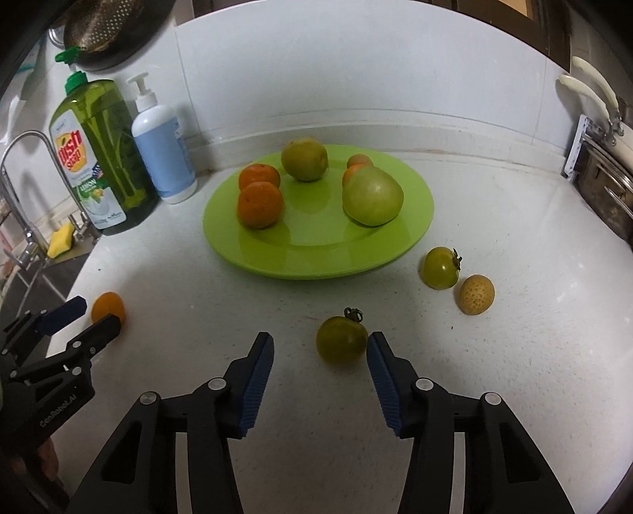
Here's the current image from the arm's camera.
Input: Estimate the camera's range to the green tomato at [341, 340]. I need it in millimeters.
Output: Approximately 123 mm
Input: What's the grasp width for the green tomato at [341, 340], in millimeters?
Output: Approximately 28 mm
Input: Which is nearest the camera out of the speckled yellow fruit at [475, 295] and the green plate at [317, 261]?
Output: The speckled yellow fruit
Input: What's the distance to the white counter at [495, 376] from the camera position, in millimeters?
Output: Approximately 117 mm
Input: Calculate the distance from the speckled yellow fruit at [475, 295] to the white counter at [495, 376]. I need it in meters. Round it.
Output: Approximately 0.06 m
